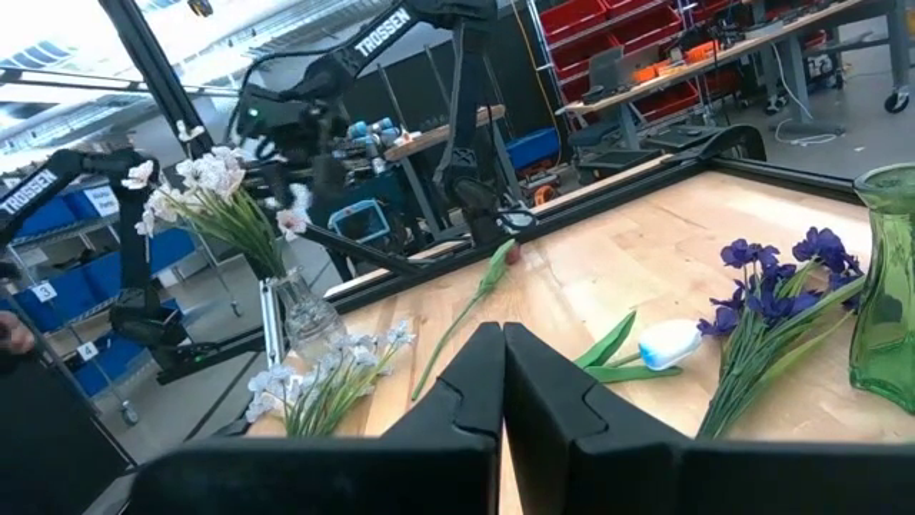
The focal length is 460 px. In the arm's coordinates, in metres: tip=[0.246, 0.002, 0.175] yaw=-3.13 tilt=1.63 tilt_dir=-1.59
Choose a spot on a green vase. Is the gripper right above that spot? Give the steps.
Green vase: pixel (881, 362)
Going straight down, the gripper lands: below the picture
Offset right in the picture ≈ 0.176 m
Offset up in the picture ≈ 0.129 m
Picture right, in the arm's axes = (cos(yaw), sin(yaw)) = (cos(-3.13), sin(-3.13)) = (-1.000, -0.012)
Picture up, in the arm's axes = (-sin(yaw), cos(yaw)) = (0.012, -1.000)
Move = offset right × picture right + offset up × picture up = 0.176 × (-1.000, -0.012) + 0.129 × (0.012, -1.000) = (-0.174, -0.131) m
Target = tip + move = (0.246, 0.002) + (-0.174, -0.131) = (0.072, -0.129) m
Length of the move = √((-0.174)² + (-0.131)²) = 0.218 m
Lined up (within 0.02 m)? 0.218 ≥ 0.02, so no
